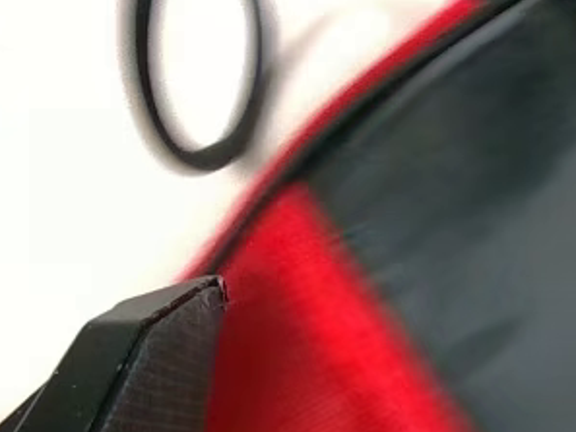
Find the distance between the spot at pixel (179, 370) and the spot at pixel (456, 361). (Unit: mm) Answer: around 37 mm
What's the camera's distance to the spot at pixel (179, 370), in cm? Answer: around 8.7 cm
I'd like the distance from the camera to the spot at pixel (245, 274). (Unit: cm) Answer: around 11.3 cm
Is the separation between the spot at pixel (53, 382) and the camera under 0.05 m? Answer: no
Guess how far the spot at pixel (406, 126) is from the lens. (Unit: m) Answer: around 0.122 m
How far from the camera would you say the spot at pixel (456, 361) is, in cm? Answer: around 10.0 cm
